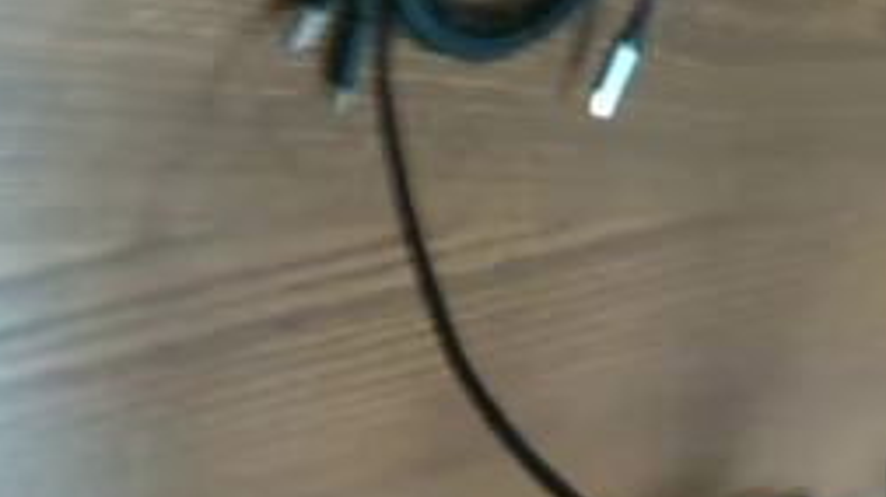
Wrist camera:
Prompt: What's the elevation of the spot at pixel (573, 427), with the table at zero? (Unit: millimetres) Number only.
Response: 0

